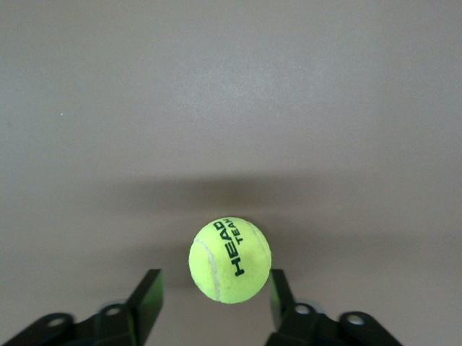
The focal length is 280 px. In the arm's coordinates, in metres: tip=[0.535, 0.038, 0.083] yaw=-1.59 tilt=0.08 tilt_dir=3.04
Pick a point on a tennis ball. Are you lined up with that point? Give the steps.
Tennis ball: at (229, 252)
Where the gripper would land: (218, 256)
Offset right in the picture ≈ 0.008 m
Offset up in the picture ≈ 0.002 m
Picture right, in the arm's axes = (cos(yaw), sin(yaw)) = (cos(-1.59), sin(-1.59)) = (-0.019, -1.000)
Picture up, in the arm's axes = (-sin(yaw), cos(yaw)) = (1.000, -0.019)
Move = offset right * picture right + offset up * picture up = 0.008 * (-0.019, -1.000) + 0.002 * (1.000, -0.019) = (0.002, -0.008) m
Target = tip + move = (0.535, 0.038) + (0.002, -0.008) = (0.537, 0.030) m
Length of the move = sqrt(0.002^2 + (-0.008)^2) = 0.008 m
Lined up (within 0.02 m)? 0.008 < 0.02, so yes
